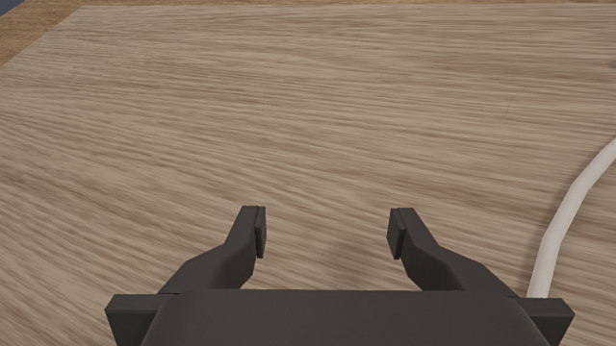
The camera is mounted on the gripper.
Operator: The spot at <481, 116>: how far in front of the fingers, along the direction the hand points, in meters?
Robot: Roughly 0.071 m.
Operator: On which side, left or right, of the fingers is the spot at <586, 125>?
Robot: The spot at <586, 125>? right.
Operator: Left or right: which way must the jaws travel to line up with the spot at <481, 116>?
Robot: I'm going with right.
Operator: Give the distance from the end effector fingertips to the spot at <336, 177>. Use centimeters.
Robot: I estimate 5.4 cm.
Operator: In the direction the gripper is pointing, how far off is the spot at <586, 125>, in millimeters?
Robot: Something like 52 mm.
